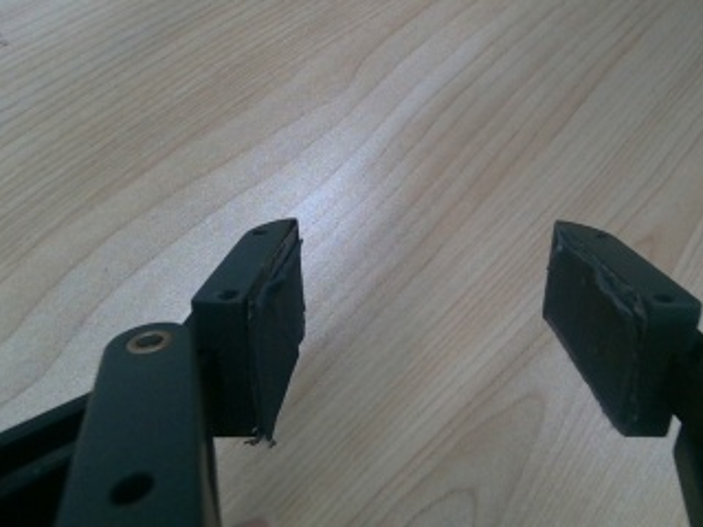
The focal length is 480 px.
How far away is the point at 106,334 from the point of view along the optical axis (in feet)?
0.469

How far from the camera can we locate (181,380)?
6.7cm

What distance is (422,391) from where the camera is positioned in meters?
0.146

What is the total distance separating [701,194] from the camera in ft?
0.597

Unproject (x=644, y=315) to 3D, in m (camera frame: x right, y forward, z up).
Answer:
(0.047, 0.072, -0.008)

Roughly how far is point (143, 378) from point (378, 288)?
0.096 meters

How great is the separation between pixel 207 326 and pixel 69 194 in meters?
0.106

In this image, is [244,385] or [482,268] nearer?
[244,385]

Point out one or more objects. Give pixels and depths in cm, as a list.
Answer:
- pale wood-grained table (425, 132): 17.7 cm

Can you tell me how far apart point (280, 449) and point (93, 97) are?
13.0cm

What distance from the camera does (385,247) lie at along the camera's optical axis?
0.160 meters

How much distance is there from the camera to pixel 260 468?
13.5cm

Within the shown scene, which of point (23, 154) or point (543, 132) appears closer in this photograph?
point (23, 154)

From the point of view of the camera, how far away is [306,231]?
15.9cm

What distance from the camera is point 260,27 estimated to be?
7.26 inches

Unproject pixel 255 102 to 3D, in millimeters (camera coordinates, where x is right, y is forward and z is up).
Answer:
(-34, 173, 58)

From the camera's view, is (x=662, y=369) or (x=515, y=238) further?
(x=515, y=238)

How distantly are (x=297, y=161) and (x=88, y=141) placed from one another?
0.218ft
